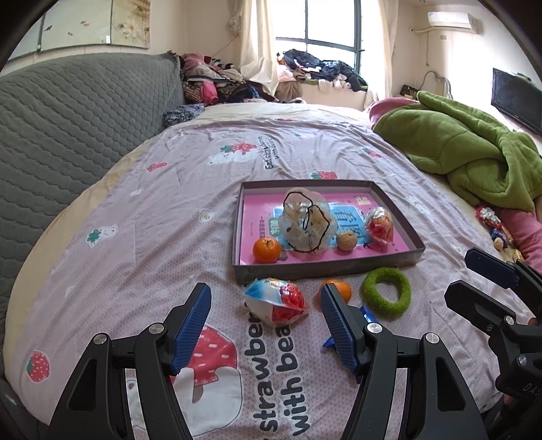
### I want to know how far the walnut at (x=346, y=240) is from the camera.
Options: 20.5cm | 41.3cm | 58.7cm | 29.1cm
29.1cm

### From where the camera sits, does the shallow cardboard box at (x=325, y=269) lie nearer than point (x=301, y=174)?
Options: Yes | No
Yes

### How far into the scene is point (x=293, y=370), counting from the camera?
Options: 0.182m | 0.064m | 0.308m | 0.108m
0.182m

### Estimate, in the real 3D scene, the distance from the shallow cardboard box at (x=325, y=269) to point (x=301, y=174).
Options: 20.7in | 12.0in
12.0in

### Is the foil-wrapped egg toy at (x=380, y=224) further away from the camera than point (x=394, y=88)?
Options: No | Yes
No

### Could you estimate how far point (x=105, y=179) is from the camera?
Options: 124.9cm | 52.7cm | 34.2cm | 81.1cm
52.7cm

